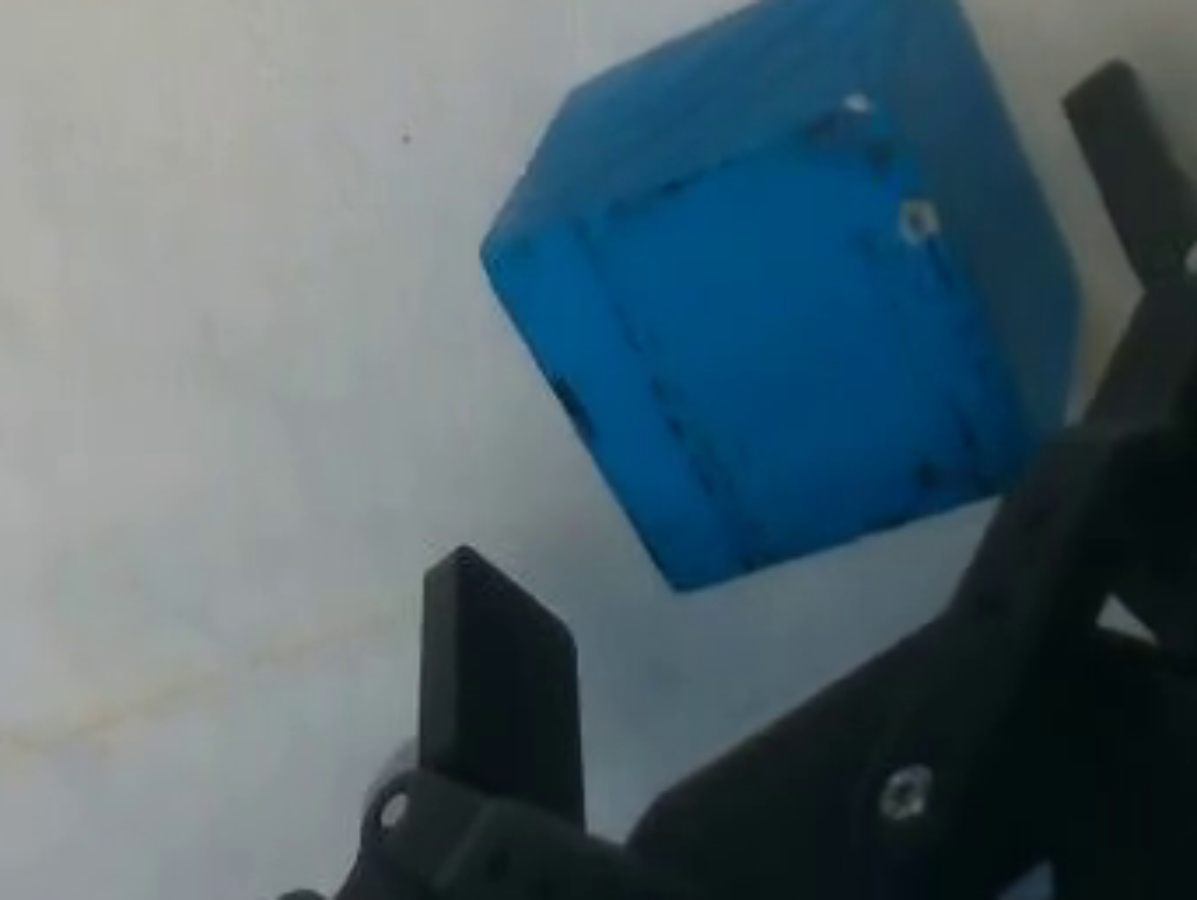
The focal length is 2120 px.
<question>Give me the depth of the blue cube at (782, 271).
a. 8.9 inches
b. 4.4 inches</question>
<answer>a.</answer>
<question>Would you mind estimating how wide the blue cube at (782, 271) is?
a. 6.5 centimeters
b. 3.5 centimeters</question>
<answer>a.</answer>
